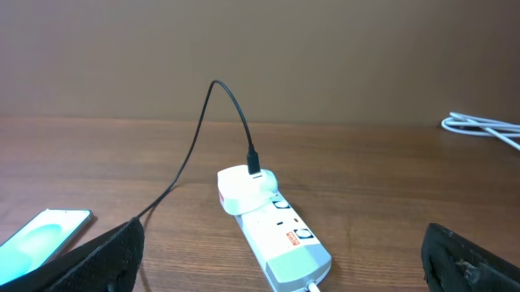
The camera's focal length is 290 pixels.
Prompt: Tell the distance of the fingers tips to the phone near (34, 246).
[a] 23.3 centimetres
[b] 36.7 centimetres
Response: [b]

